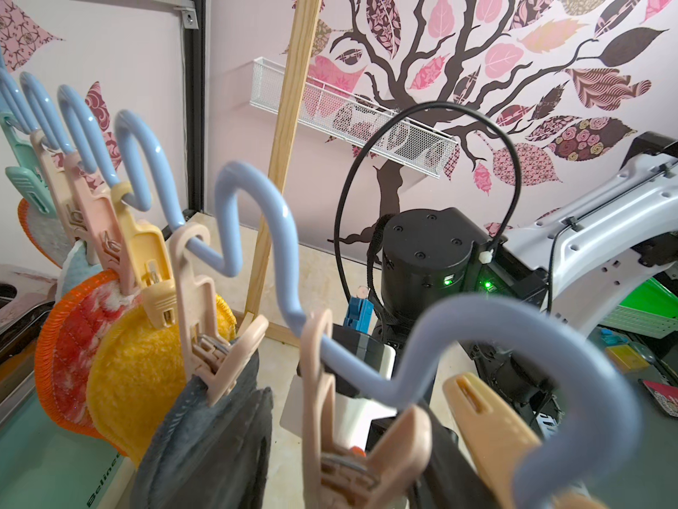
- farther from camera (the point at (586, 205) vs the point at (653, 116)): The point at (653, 116)
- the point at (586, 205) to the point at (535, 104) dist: 440 mm
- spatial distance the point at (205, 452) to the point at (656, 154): 426 mm
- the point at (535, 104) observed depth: 589 mm
